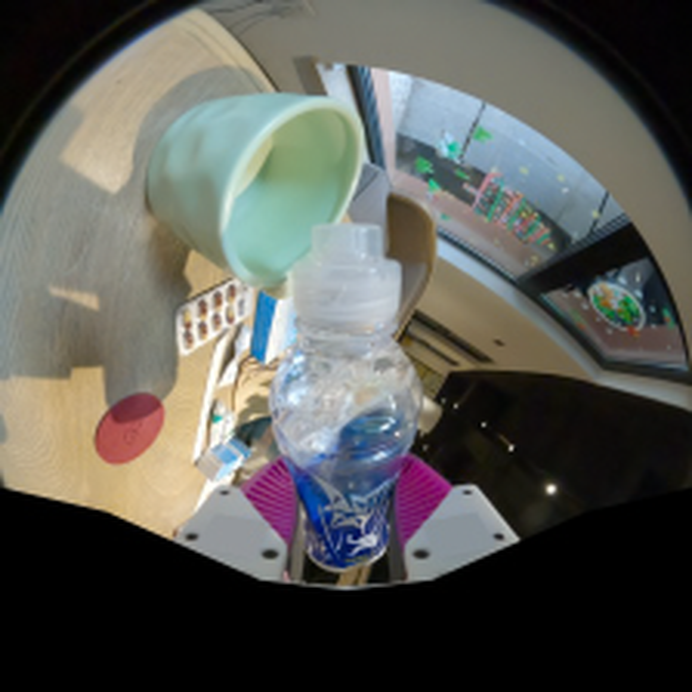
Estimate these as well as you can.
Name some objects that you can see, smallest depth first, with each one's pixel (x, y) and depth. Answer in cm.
light green cup: [245, 183], 15.7 cm
white pill blister pack: [214, 313], 22.2 cm
blue box: [276, 319], 29.5 cm
blue box: [223, 458], 36.8 cm
beige chair: [409, 230], 113.1 cm

